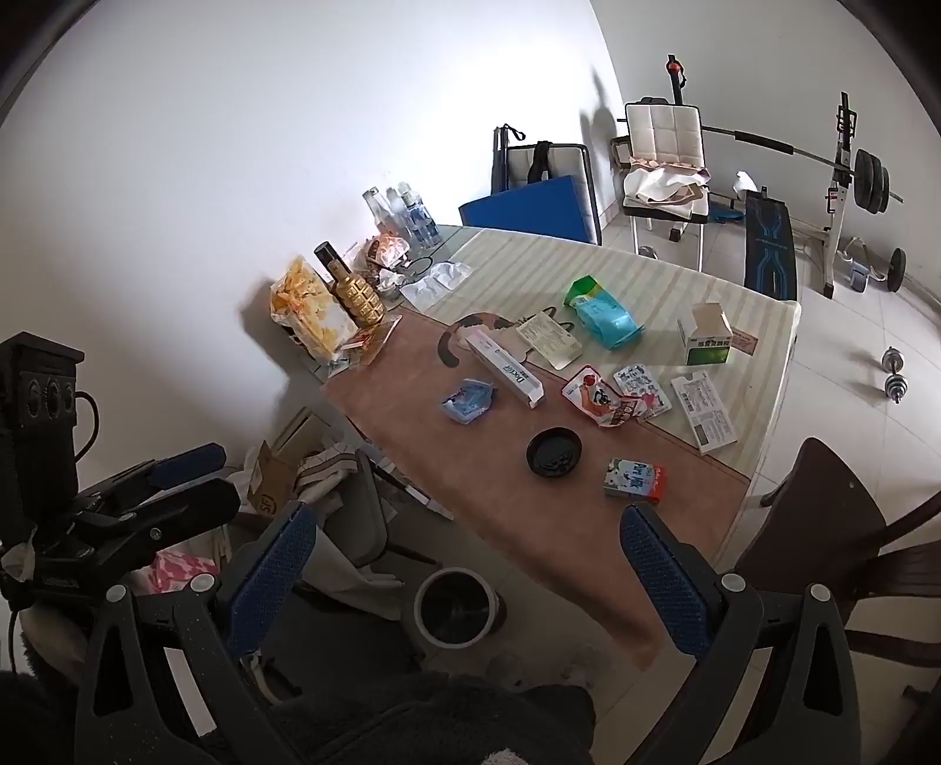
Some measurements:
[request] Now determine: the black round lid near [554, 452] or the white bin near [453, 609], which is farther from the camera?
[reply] the white bin
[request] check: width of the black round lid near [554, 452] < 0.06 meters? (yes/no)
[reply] no
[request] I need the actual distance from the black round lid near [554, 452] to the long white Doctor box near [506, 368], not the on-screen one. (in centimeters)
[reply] 18.3 centimeters
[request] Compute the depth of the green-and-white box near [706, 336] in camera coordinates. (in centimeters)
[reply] 50.4 centimeters
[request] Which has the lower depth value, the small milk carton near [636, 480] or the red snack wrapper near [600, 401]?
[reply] the small milk carton
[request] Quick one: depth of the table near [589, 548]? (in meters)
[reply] 0.478 meters
